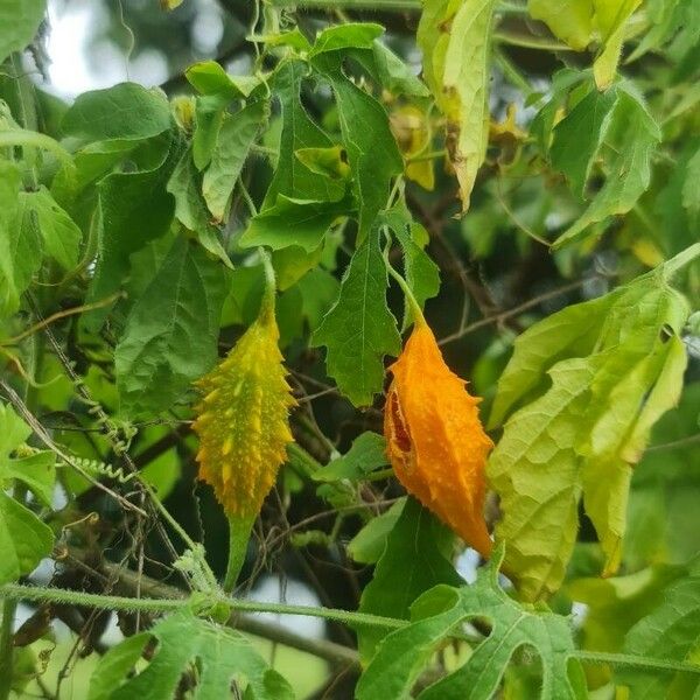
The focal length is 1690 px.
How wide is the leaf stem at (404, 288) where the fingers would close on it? 0.1 inches
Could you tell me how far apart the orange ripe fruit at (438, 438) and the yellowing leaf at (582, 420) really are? 1.5 inches
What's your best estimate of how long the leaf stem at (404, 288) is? 1.1 inches
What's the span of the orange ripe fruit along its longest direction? 2.4 inches
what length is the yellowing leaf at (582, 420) 3.8 inches
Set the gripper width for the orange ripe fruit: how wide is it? 1.0 inches
